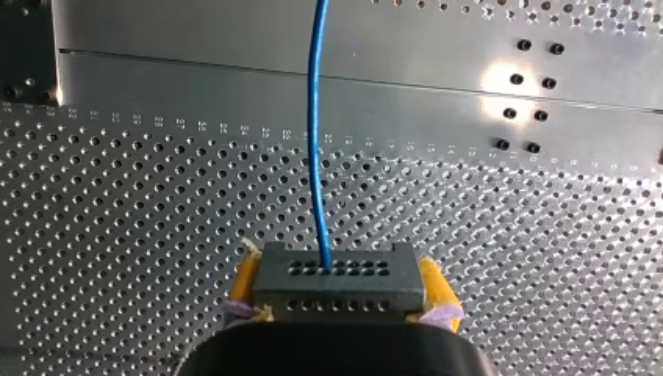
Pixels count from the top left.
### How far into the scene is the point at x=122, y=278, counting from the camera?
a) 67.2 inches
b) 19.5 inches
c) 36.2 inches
b

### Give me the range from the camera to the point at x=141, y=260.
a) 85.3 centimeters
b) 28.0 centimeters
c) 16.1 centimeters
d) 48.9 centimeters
d

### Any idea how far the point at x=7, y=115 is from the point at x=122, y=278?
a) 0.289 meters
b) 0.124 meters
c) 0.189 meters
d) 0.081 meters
c

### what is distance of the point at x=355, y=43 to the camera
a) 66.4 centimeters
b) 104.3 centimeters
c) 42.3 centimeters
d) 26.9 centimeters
c

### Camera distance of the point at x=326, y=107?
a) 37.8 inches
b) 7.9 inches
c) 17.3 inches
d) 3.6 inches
c

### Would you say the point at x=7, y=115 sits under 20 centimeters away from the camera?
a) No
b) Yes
a

